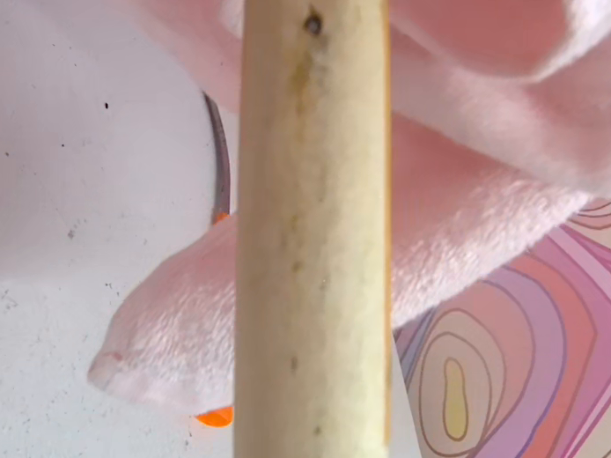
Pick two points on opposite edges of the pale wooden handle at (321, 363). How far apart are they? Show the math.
Physical size ≈ 2.2 cm
Endpoints: (236, 362), (388, 364)
Size in the image = sqrt((388 - 236)^2 + (364 - 362)^2) = 152 px
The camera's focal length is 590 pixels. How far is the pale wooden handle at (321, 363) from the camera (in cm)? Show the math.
Distance from the camera = focal length * physical size / size in the image = 590 * 2.2 / 152 = 8.5 cm
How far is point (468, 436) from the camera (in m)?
0.74
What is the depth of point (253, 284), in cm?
8.4
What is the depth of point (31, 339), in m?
0.26
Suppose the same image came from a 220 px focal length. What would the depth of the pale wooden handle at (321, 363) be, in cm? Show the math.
Distance from the camera = focal length * physical size / size in the image = 220 * 2.2 / 152 = 3.2 cm
